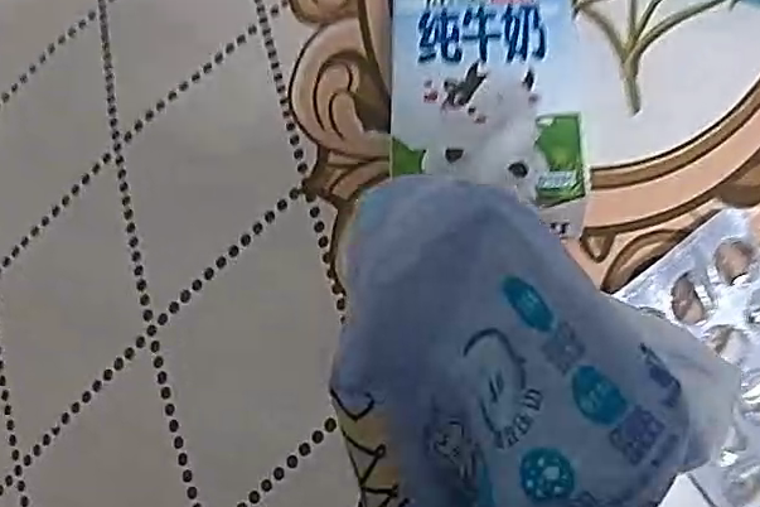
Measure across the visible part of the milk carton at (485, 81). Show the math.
Real span ~ 5.9 cm
Edges: (391, 81), (582, 81)
Span in the image = 582 - 391 = 191 px
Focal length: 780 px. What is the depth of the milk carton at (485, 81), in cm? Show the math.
Distance = focal length * real span / span in the image = 780 * 5.9 / 191 = 24.1 cm
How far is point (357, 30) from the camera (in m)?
0.247
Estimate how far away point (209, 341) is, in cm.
22.2
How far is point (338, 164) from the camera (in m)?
0.235
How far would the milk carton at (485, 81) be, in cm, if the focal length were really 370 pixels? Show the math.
Distance = focal length * real span / span in the image = 370 * 5.9 / 191 = 11.4 cm
